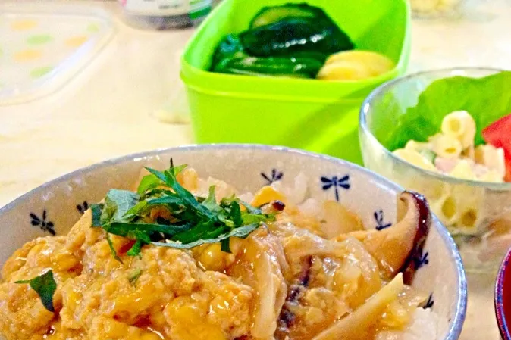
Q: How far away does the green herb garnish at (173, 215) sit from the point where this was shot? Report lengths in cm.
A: 27.5 centimetres
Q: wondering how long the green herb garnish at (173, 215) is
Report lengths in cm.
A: 5.8 centimetres
